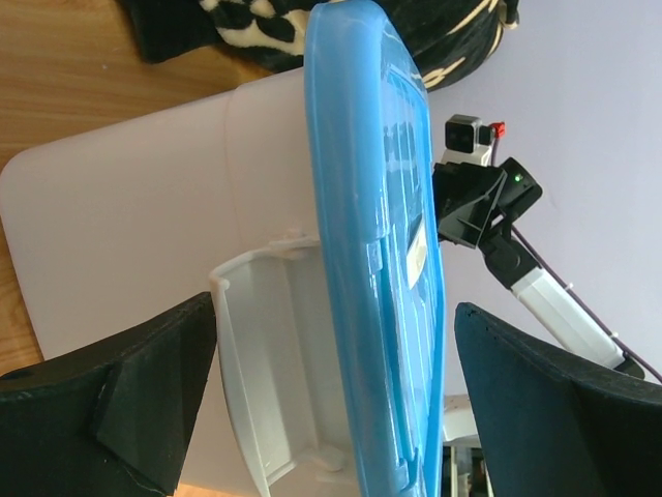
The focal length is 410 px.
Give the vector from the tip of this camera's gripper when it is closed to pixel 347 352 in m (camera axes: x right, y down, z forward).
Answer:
(0.004, 0.013, -0.023)

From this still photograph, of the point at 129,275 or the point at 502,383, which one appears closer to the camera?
the point at 502,383

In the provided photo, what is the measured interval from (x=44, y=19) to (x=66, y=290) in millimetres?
152

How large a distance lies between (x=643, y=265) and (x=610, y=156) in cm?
22.8

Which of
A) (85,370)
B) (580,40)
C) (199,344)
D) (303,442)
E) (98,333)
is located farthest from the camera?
(580,40)

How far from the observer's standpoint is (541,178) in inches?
31.64

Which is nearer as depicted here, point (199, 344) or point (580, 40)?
point (199, 344)

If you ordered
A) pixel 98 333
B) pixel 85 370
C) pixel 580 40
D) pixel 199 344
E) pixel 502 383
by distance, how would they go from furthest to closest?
1. pixel 580 40
2. pixel 98 333
3. pixel 199 344
4. pixel 502 383
5. pixel 85 370

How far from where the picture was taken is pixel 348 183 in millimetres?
115

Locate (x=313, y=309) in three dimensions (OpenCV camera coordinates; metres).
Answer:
(-0.008, 0.019, 0.134)

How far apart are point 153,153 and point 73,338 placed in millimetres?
100

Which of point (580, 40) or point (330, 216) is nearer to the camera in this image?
point (330, 216)

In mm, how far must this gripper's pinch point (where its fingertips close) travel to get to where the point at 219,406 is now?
69

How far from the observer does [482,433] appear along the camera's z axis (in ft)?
0.38

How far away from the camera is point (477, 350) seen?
4.79 inches

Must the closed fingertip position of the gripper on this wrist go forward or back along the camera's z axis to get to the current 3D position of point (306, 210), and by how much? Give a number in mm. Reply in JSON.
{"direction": "back", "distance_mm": 19}

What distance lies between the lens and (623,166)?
0.76 meters

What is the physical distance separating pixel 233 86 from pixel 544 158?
0.65m

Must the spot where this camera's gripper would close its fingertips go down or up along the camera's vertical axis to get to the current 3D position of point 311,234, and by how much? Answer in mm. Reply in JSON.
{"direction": "up", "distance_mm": 24}

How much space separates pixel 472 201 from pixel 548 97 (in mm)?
458

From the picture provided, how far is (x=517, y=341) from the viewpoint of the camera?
3.91 inches

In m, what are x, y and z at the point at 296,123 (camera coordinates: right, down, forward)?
(-0.013, -0.041, 0.128)

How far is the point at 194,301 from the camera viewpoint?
5.03 inches

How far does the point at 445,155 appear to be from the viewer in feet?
1.80

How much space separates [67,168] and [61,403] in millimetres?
140

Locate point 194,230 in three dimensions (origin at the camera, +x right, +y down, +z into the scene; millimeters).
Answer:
(-52, -8, 148)

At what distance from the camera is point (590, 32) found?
28.51 inches
